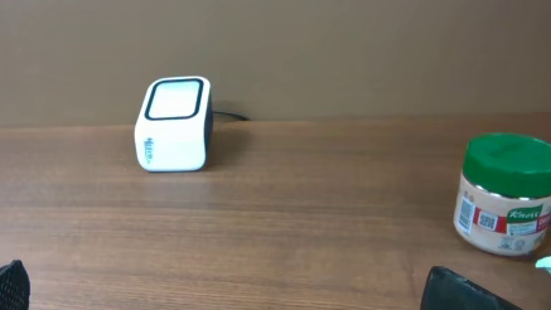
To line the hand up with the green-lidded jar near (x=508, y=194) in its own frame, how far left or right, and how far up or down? Right: 8 in, then down: 4 in.
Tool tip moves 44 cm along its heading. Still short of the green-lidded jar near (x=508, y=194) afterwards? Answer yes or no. No.
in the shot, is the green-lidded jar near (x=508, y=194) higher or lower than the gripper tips Higher.
